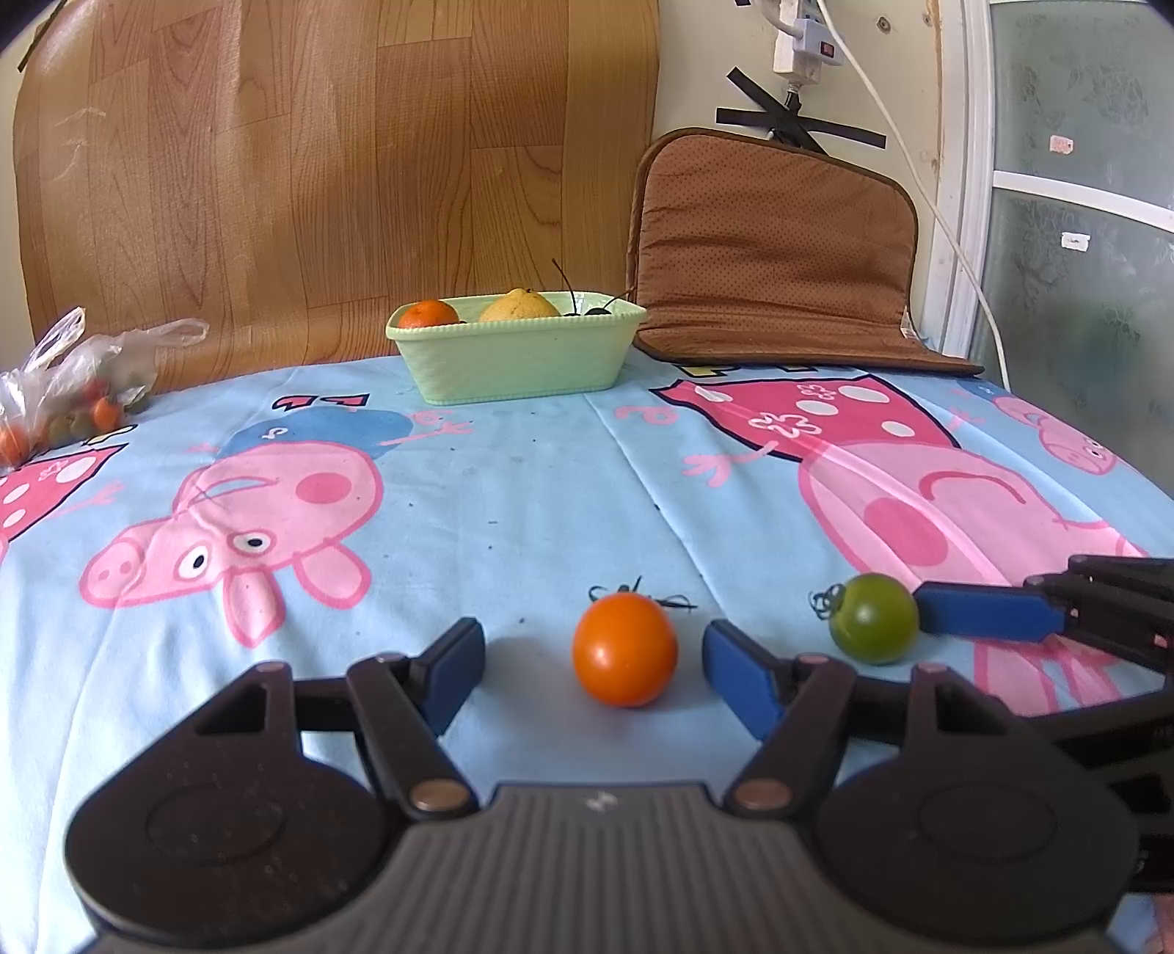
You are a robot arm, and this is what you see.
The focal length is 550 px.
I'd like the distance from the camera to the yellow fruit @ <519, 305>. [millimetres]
Approx. 356mm

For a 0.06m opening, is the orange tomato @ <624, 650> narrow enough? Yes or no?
Yes

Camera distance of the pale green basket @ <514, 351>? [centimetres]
Approx. 31.8cm

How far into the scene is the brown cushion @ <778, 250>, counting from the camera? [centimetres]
Approx. 52.1cm

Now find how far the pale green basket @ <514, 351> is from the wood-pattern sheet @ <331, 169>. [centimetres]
Approx. 30.5cm

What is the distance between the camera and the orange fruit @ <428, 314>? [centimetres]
Approx. 31.0cm

